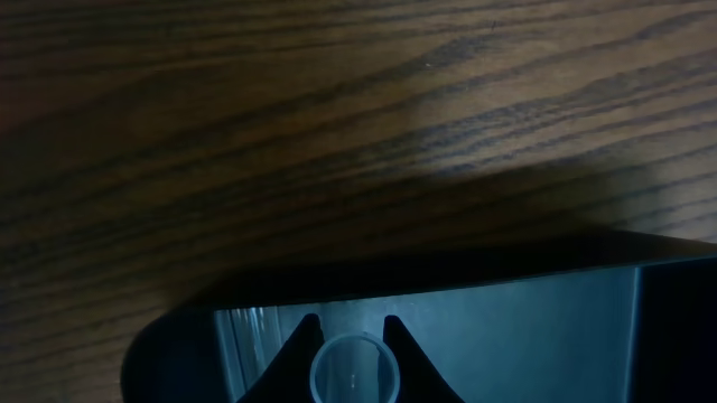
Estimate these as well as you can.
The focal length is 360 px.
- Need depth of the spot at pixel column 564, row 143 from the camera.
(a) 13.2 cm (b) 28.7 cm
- (a) 13.2 cm
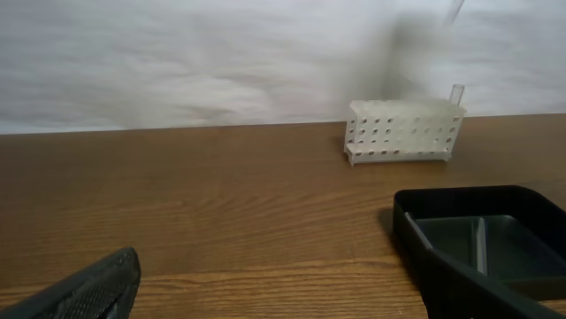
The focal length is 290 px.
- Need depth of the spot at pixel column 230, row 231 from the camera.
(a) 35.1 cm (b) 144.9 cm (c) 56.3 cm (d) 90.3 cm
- (a) 35.1 cm
